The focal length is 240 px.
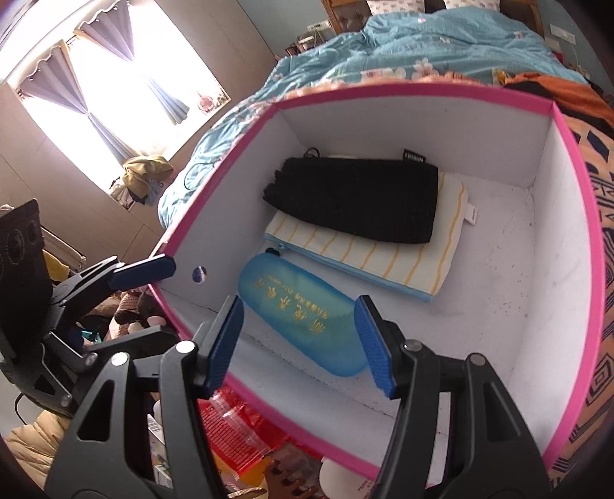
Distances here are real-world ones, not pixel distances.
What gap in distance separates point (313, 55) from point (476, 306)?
4.903 ft

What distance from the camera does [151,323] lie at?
247 mm

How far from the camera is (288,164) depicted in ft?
0.869

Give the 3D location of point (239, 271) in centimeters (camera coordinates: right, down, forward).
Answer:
(-6.5, 3.5, 25.8)

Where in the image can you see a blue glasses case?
(303,319)

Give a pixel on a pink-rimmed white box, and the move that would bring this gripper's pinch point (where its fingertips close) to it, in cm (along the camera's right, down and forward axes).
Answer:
[403,90], offset (8.8, -16.2, 2.5)

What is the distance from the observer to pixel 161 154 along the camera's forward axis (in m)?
1.943

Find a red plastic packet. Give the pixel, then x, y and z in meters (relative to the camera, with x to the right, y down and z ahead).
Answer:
(238,426), at (-0.046, 0.146, 0.138)

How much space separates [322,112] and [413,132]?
0.097m

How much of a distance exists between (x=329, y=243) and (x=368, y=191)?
0.061 meters

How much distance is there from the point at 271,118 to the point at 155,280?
0.208m

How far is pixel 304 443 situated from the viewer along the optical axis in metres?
0.066

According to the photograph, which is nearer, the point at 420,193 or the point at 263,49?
the point at 420,193

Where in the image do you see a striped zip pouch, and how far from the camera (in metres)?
[384,253], 0.183 metres

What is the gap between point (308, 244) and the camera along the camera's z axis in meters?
0.223

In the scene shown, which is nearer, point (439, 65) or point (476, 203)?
point (476, 203)

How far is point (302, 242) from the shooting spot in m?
0.227

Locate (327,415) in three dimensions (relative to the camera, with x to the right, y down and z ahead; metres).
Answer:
(0.016, 0.094, 0.101)

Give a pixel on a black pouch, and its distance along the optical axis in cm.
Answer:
[357, 200], 20.8 cm

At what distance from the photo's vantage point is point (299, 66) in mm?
1062

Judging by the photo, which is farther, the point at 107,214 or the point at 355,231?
the point at 107,214

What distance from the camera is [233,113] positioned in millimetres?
988
